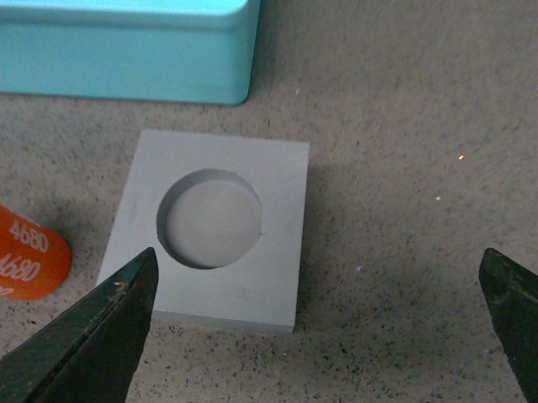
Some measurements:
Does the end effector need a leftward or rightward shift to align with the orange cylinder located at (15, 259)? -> left
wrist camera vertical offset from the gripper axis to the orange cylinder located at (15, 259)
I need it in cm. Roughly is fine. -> 7 down
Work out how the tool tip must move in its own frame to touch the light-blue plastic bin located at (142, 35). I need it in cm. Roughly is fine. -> 9 left / 2 up / 16 forward
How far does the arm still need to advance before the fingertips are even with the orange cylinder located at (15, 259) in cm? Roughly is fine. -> 8
